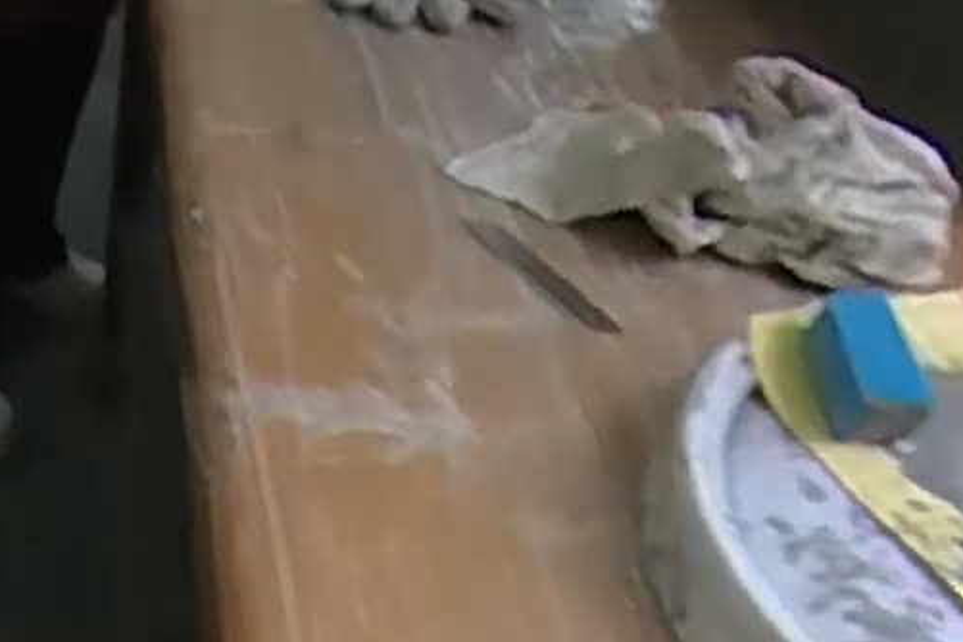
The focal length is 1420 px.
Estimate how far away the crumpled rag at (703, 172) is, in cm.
66.5
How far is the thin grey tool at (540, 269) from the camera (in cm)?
63.8
